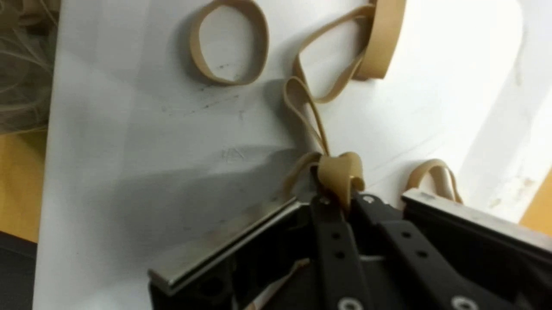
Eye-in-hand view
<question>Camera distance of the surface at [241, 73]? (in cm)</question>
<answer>17.0 centimetres</answer>
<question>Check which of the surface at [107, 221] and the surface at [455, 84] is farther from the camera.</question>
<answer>The surface at [107, 221]</answer>
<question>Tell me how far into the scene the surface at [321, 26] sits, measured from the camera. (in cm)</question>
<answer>16.0 centimetres</answer>
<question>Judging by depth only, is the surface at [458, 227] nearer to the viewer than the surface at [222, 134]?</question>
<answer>Yes</answer>
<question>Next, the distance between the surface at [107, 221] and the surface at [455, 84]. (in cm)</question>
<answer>21.6 centimetres</answer>
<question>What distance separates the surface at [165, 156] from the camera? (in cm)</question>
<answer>18.4 centimetres</answer>
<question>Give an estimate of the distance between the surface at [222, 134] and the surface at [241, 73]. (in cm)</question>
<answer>3.6 centimetres</answer>
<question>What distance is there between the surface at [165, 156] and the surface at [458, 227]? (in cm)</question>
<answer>14.9 centimetres</answer>
